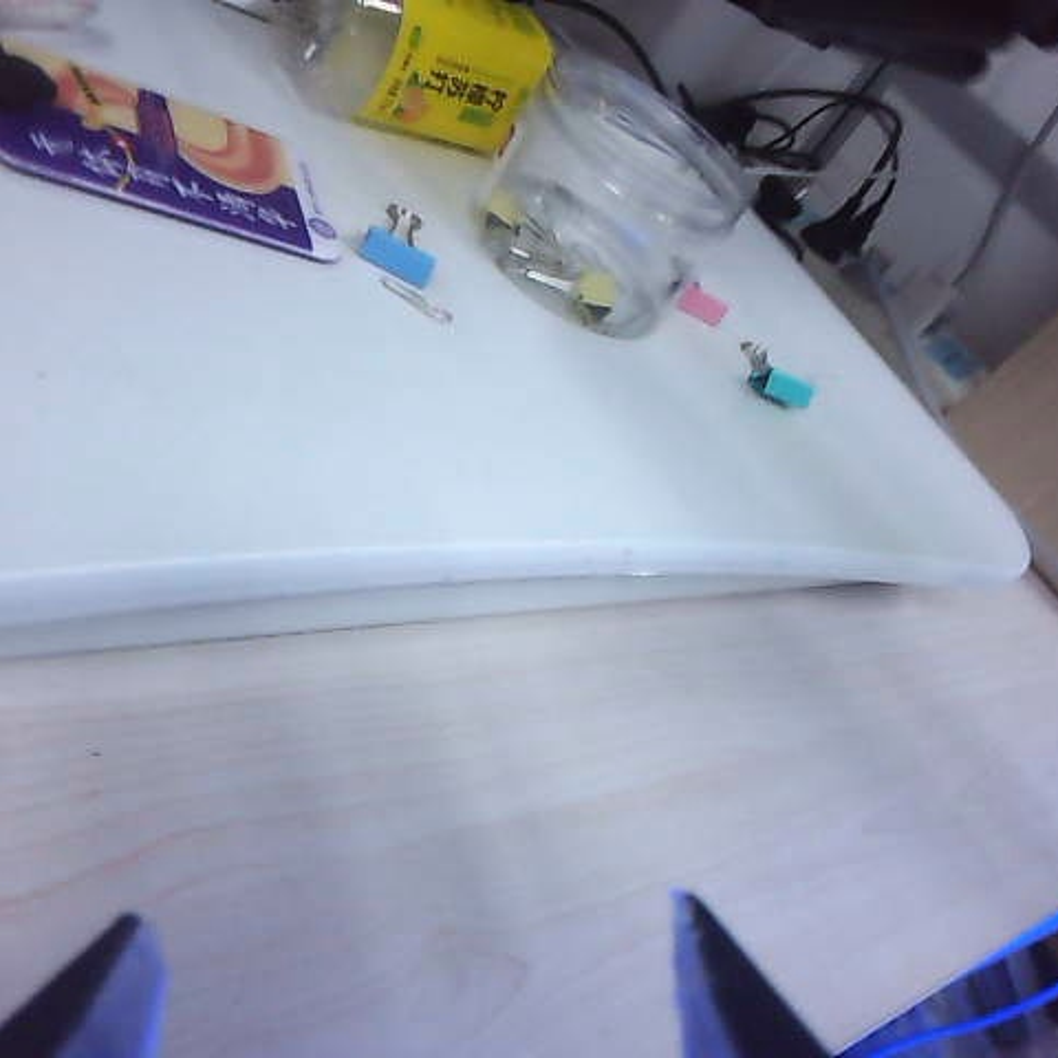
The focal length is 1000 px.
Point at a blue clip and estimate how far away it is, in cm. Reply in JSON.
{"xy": [395, 254], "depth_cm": 35.9}
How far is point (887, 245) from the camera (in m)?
0.83
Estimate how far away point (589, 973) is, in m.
0.28
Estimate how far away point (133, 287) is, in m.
0.28
